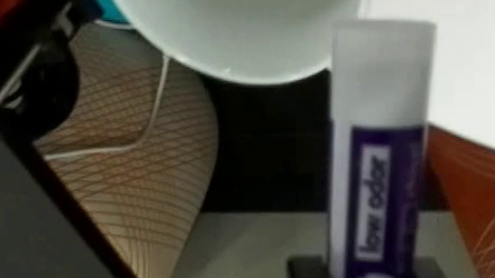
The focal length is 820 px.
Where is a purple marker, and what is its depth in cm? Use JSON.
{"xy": [382, 58], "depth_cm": 14.6}
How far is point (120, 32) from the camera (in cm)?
142.5
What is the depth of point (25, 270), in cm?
54.4
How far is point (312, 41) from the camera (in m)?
0.286
